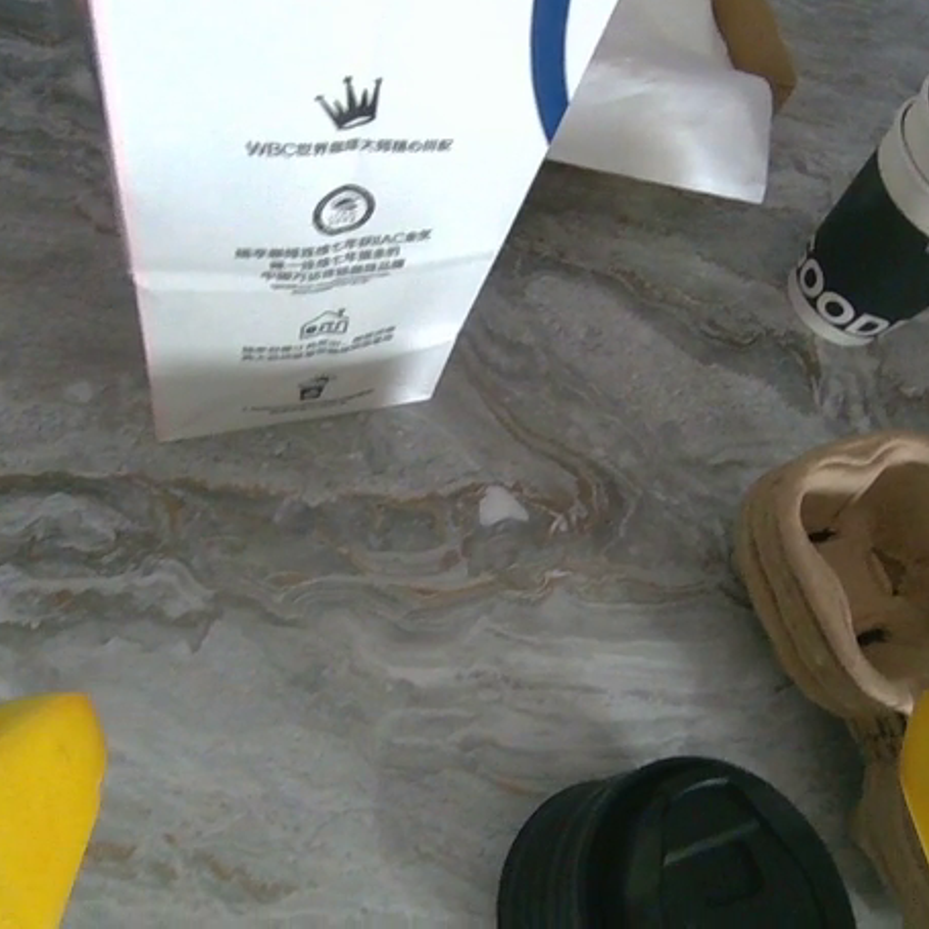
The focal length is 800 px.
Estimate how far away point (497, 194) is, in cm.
24.1
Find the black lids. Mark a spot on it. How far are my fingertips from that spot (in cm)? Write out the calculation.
Where the fingertips would meet: at (501, 741), depth ~ 9.3 cm
Black lids: at (674, 856), depth ~ 22.9 cm
Forward = object depth - fingertip depth = 22.9 - 9.3 = 13.6 cm
Right of the fingertips ~ 5.2 cm
Down from the fingertips ~ 8.5 cm
Total distance = sqrt(forward**2 + right**2 + down**2) = sqrt(13.6**2 + 5.2**2 + 8.5**2) = 16.9 cm
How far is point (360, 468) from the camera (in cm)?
34.1
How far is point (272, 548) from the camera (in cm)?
31.7
